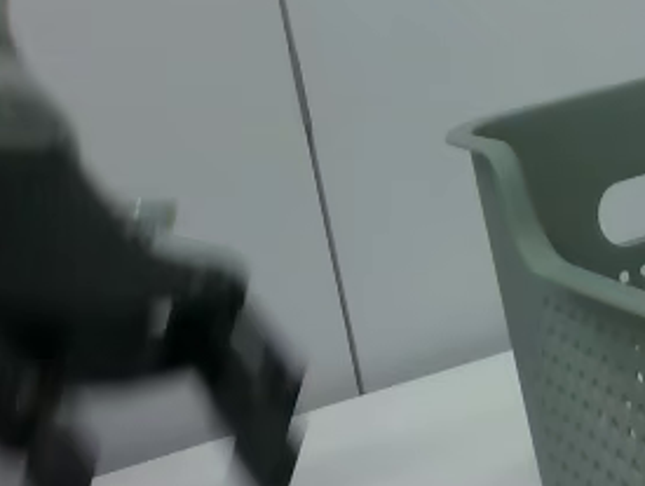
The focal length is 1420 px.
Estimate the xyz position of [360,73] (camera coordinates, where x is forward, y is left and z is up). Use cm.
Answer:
(87.3, -2.3, 10.4)

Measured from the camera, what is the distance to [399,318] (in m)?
0.912

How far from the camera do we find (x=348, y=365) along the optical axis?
0.911 metres

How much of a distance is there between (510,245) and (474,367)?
0.422m

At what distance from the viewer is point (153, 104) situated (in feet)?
2.765

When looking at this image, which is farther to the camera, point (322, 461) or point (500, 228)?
point (322, 461)

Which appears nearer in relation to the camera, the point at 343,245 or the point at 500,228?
the point at 500,228

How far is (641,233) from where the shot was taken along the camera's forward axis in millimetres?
932

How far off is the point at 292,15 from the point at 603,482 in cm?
46.3

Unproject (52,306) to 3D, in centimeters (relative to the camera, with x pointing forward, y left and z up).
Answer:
(42.9, 8.0, -1.9)

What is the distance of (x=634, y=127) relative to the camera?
55.5cm

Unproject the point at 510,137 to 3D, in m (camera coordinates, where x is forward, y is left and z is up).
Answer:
(0.530, -0.071, 0.040)

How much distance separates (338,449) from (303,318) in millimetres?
119

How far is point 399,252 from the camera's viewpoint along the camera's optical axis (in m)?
0.904

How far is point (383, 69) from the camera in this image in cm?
87.6

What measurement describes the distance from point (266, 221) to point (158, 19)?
0.140m

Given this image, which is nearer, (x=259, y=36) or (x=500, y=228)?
(x=500, y=228)

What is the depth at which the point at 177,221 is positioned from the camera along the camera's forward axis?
2.833 feet

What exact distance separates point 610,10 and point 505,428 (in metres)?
0.297

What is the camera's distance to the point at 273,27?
33.53 inches

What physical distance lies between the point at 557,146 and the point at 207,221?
0.364 meters
